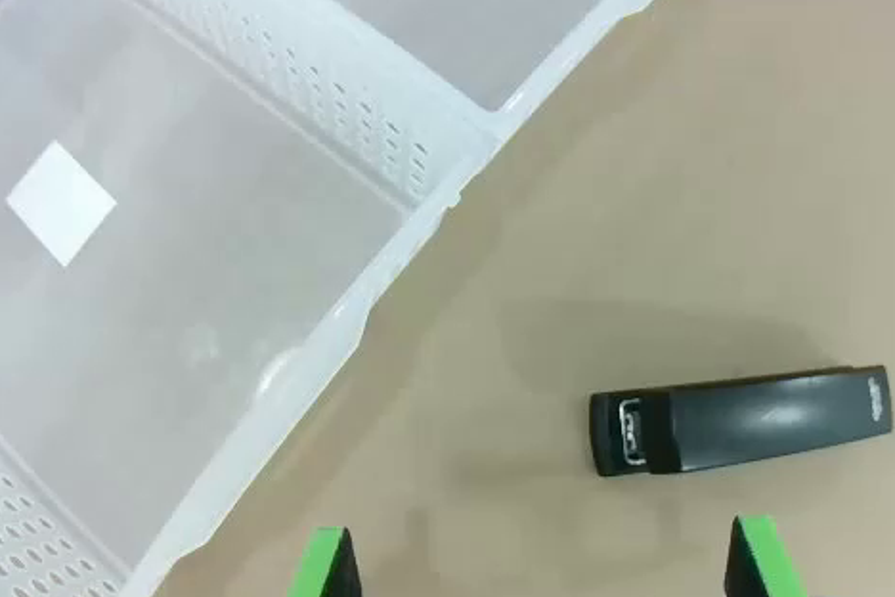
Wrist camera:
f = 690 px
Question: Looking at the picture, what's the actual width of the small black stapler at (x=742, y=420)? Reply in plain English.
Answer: Around 2.7 cm, I'd say.

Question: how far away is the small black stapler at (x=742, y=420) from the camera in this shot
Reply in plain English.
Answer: The camera is 22.1 cm from the small black stapler at (x=742, y=420).

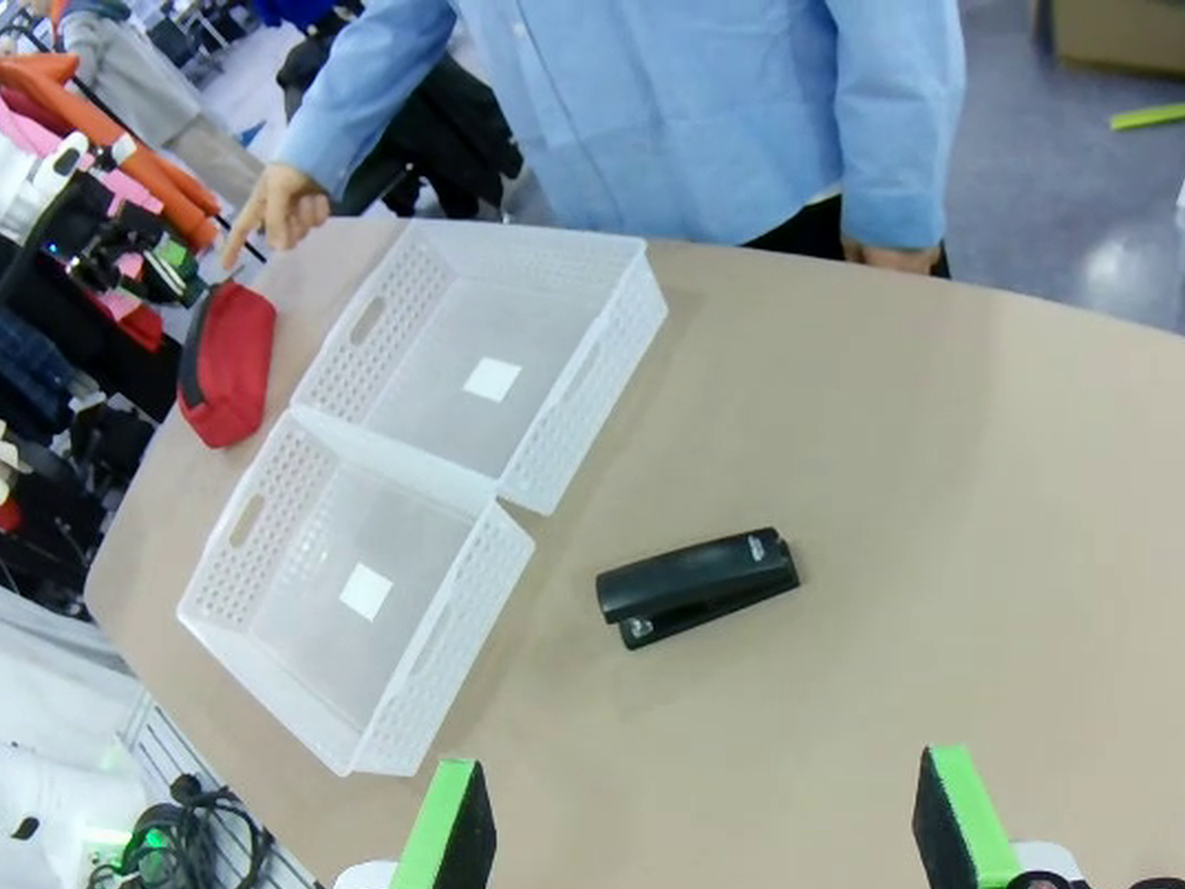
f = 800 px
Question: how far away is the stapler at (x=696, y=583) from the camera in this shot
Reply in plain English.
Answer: The camera is 46.4 cm from the stapler at (x=696, y=583).

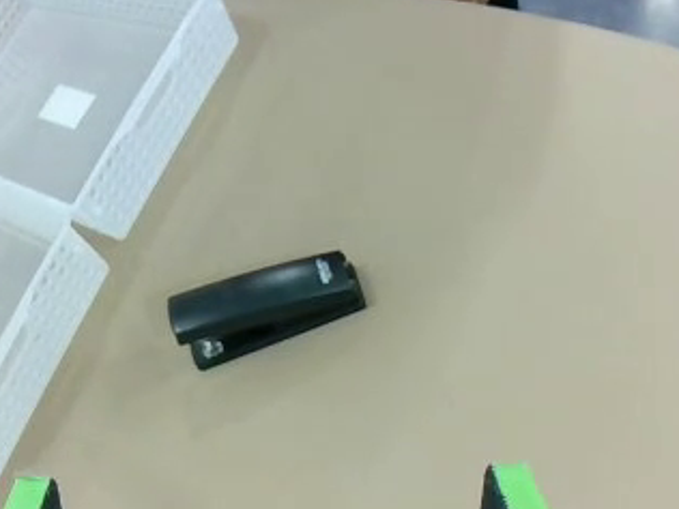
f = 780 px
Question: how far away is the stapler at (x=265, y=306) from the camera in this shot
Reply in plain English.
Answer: The camera is 46.4 cm from the stapler at (x=265, y=306).

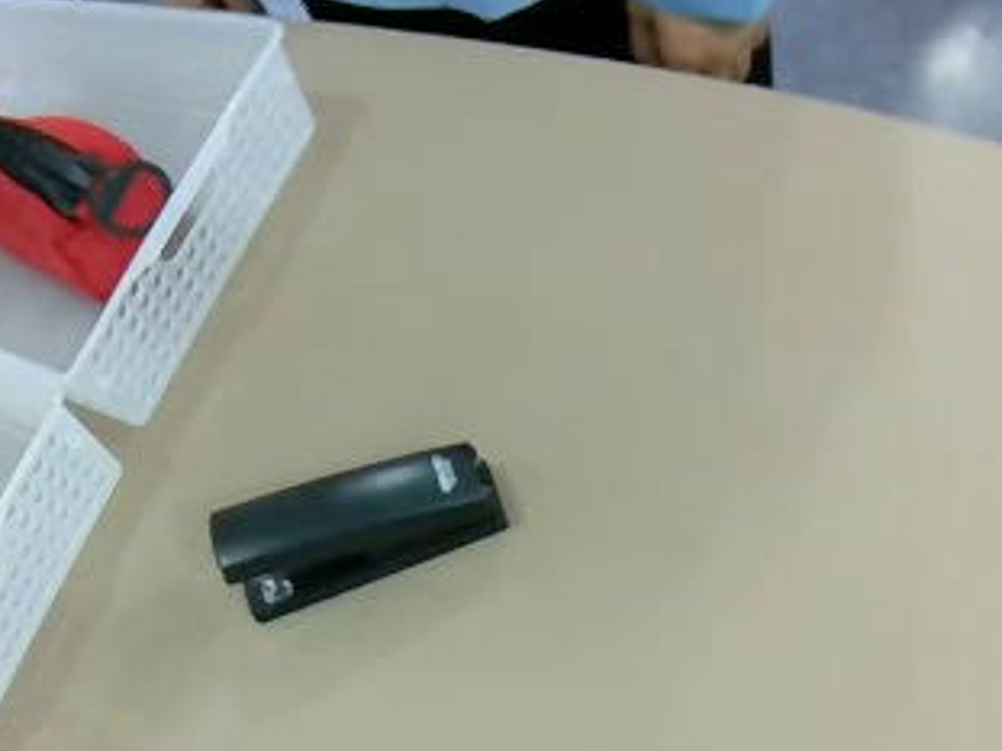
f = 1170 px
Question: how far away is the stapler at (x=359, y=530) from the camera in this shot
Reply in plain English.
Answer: The camera is 46.3 cm from the stapler at (x=359, y=530).

